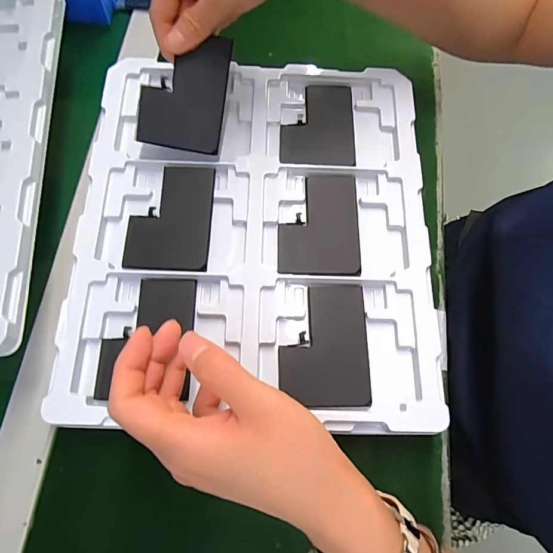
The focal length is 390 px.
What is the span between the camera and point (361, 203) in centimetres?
33.5

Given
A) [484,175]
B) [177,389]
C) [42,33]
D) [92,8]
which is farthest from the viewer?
[484,175]

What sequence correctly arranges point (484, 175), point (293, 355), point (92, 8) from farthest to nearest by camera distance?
1. point (484, 175)
2. point (92, 8)
3. point (293, 355)

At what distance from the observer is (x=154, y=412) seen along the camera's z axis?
194mm

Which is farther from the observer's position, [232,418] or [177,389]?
[177,389]

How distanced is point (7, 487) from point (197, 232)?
234 millimetres

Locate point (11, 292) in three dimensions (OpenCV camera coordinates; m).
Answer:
(-0.173, 0.010, 0.255)

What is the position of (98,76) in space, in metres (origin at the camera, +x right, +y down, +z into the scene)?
(-0.209, -0.234, 0.460)

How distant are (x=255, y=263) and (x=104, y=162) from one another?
0.510 feet

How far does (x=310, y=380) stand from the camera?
0.940 feet

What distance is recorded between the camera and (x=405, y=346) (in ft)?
0.971

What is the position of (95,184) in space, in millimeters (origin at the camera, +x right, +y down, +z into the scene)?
(-149, -76, 323)

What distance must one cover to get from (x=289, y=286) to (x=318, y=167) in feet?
0.357

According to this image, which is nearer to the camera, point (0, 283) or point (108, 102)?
point (0, 283)

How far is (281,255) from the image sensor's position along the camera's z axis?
315 millimetres

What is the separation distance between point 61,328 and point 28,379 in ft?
0.178

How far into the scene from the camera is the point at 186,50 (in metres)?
0.302

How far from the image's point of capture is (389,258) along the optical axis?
1.044 feet

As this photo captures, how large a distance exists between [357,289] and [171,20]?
0.815 feet

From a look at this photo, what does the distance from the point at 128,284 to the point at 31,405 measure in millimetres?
115

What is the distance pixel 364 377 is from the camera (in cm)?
28.6

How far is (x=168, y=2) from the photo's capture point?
284mm
